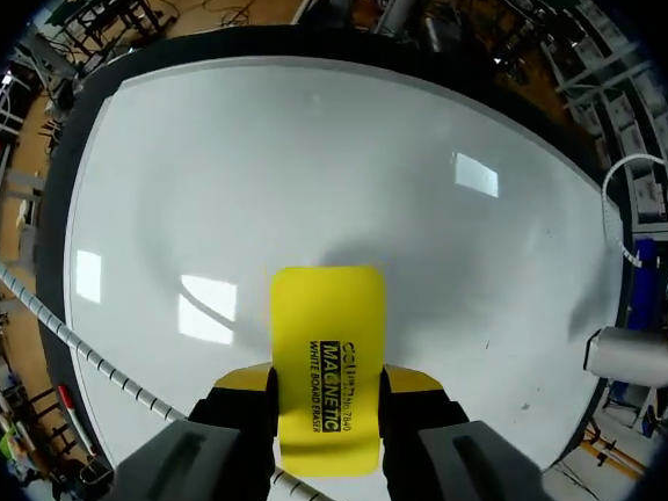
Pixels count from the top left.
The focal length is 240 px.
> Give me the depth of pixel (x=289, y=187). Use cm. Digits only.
17.0
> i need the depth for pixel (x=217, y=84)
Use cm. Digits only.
16.6
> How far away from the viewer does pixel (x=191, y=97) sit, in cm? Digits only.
16.4
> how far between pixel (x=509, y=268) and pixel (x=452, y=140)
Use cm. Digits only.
12.6
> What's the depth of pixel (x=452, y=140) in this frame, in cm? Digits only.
18.2
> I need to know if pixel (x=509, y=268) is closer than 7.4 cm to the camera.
No.
